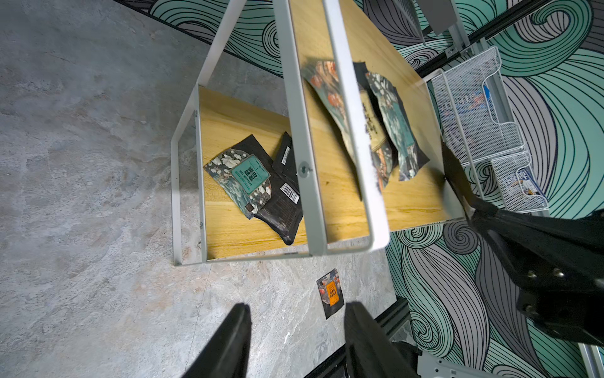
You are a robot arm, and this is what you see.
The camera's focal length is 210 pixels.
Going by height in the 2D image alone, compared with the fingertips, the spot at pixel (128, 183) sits higher.
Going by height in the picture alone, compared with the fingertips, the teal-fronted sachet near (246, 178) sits higher.
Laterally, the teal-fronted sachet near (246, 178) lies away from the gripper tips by 6.5 cm left.
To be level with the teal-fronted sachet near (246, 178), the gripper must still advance 18.1 cm.
